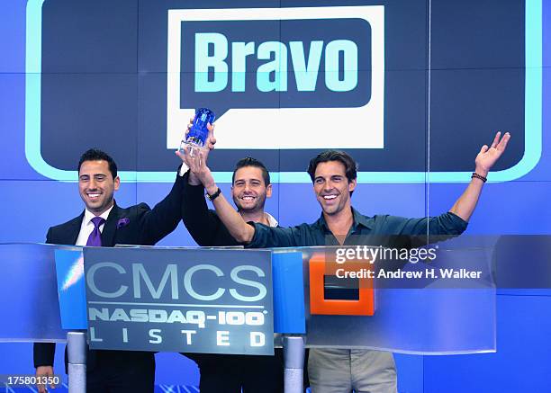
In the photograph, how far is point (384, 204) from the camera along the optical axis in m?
3.52

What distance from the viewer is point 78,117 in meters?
3.67

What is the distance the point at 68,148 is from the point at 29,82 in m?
0.40

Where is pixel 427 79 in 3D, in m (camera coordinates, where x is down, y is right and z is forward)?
(-0.58, 0.76, 3.50)

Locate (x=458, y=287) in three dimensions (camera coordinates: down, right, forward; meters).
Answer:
(0.24, 0.49, 1.89)

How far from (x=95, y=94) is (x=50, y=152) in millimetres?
382

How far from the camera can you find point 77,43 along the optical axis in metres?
3.68

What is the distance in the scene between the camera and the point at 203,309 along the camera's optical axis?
1839 mm

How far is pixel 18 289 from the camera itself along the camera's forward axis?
195 centimetres

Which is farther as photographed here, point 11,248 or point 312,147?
point 312,147

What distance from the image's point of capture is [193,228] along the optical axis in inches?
96.3

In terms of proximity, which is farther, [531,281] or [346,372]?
[531,281]

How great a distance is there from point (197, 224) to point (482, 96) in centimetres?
179

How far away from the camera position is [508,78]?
11.4 feet

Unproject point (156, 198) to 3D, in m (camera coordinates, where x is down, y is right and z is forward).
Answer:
(0.01, -0.62, 3.62)

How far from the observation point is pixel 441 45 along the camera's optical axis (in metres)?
3.50

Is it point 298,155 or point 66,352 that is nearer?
point 66,352

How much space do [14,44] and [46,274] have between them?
212 cm

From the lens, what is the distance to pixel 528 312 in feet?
11.3

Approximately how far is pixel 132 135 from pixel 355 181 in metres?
1.48

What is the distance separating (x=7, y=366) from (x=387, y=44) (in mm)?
2576
